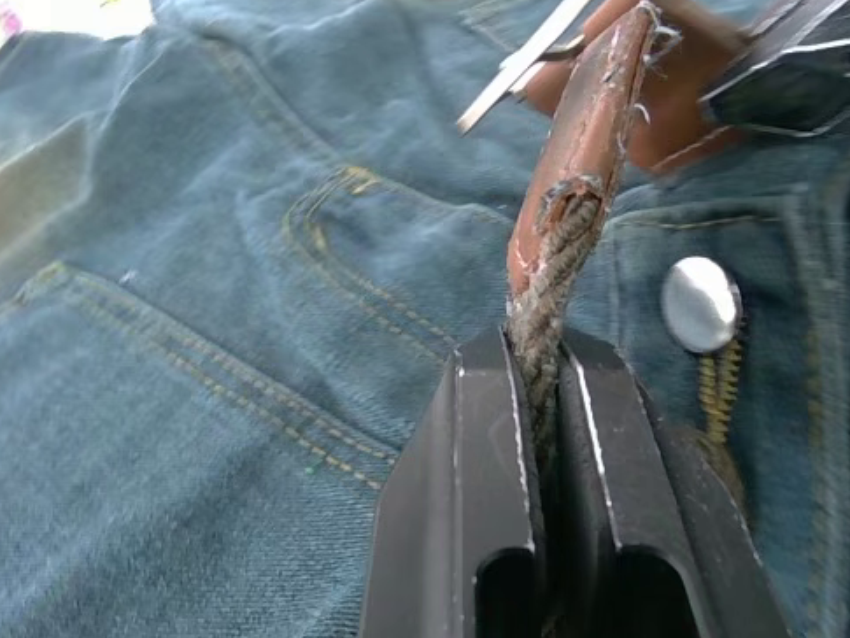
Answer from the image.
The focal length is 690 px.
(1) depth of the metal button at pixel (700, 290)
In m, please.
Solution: 0.13 m.
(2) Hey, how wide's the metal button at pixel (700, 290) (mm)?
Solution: 15 mm.
